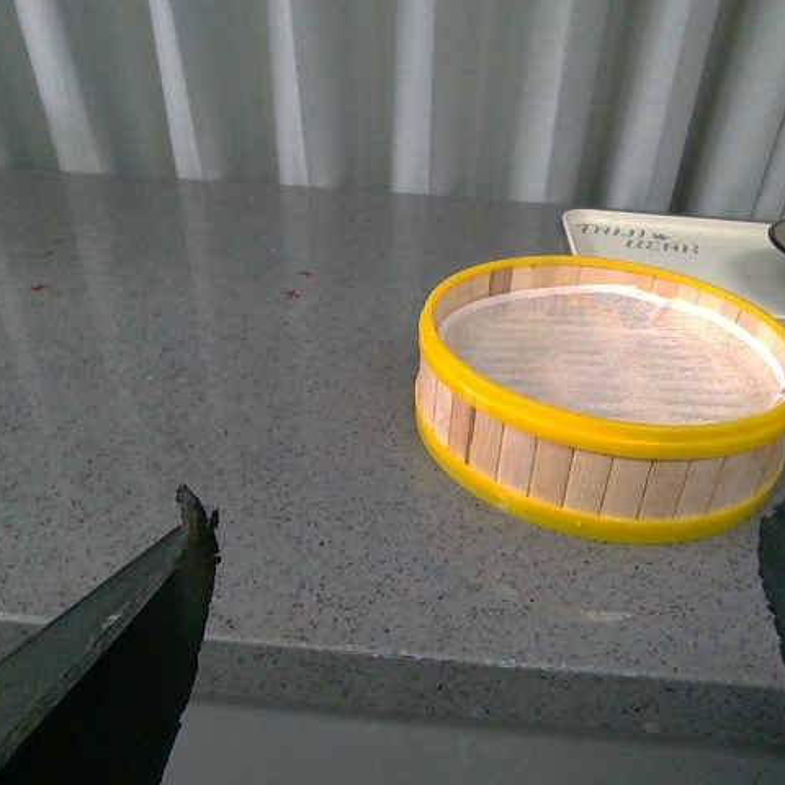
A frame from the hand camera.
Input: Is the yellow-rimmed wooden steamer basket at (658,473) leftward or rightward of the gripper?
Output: For alignment with the yellow-rimmed wooden steamer basket, the direction of travel is right.
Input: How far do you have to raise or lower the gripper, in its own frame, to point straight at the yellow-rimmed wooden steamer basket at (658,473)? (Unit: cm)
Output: For the arm to point straight at the yellow-rimmed wooden steamer basket at (658,473), its up/down shift in gripper coordinates is 10.5 centimetres down.
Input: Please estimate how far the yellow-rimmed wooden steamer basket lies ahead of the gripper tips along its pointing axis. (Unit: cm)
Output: The approach depth from the fingertips to the yellow-rimmed wooden steamer basket is about 16.1 centimetres.
